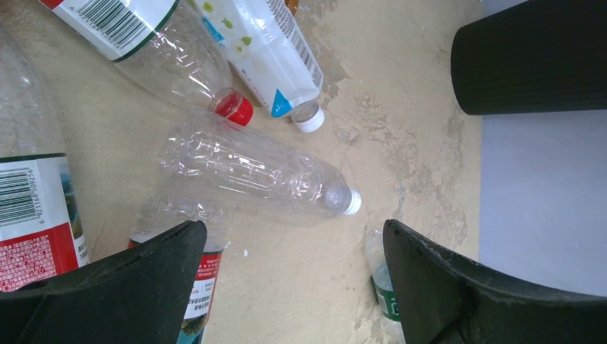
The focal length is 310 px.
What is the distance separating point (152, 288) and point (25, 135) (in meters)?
0.115

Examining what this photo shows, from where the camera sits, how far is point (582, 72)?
45.7 centimetres

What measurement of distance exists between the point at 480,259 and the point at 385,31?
1.931ft

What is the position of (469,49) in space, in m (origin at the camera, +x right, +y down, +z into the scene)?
(0.302, -0.235, 0.569)

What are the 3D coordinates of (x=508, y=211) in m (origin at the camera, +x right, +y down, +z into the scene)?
(0.460, 0.081, 0.699)

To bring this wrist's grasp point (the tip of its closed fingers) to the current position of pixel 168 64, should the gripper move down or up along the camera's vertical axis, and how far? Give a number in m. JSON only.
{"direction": "up", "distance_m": 0.095}

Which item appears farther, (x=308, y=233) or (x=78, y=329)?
(x=308, y=233)

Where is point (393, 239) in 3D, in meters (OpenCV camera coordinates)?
(0.036, 0.027, 0.131)

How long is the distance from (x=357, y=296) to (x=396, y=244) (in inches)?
12.56

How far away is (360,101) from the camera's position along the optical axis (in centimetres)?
40.9

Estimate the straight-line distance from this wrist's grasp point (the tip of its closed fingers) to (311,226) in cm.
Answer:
21.0

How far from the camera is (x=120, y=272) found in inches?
3.27

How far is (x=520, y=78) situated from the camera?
20.31 inches

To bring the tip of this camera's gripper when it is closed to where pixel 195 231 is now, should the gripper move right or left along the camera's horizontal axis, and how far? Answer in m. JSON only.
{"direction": "left", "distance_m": 0.043}

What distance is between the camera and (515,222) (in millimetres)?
688

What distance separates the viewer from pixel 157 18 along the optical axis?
176 mm

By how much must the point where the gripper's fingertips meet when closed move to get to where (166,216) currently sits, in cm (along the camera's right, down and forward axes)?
(-8.3, 0.2, 4.7)

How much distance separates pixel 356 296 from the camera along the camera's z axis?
414 millimetres

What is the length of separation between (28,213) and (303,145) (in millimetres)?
241

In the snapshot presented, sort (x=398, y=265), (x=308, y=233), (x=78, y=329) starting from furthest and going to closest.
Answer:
1. (x=308, y=233)
2. (x=398, y=265)
3. (x=78, y=329)

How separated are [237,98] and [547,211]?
70.4 cm

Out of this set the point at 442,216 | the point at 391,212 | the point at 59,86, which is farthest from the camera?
the point at 442,216

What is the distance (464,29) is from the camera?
23.33 inches

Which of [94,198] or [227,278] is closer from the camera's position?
[94,198]

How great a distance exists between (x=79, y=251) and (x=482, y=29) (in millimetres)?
671

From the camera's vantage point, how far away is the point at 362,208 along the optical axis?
41.8cm
